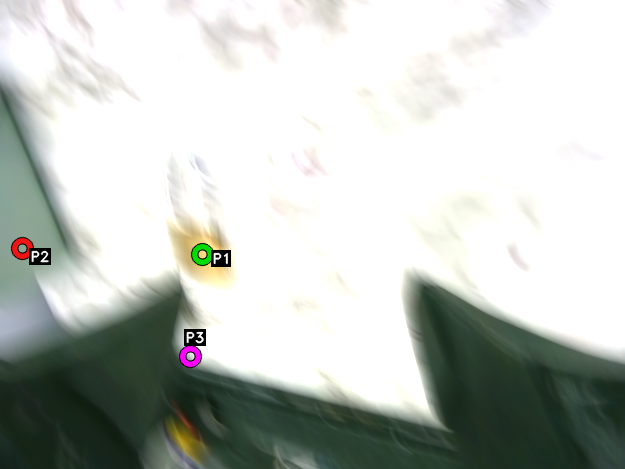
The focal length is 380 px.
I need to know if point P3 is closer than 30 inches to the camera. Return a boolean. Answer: true
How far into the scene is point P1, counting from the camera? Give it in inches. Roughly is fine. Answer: 13 inches
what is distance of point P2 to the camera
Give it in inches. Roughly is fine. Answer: 17 inches
